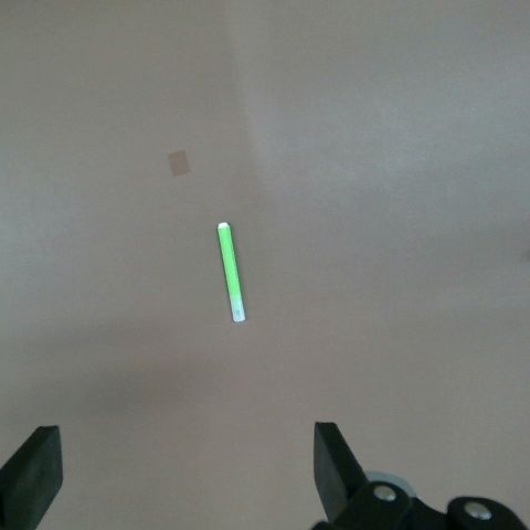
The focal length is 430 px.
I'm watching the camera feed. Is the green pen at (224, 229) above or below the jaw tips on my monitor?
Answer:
In the 2D image, the green pen at (224, 229) is above the jaw tips.
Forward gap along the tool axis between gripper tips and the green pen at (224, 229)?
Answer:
About 16.0 in, forward only.
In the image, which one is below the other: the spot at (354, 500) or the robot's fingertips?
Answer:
The spot at (354, 500) appears below the robot's fingertips in the image.
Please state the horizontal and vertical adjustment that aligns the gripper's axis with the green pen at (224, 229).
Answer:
Shift 0.8 in right and 3.2 in up.
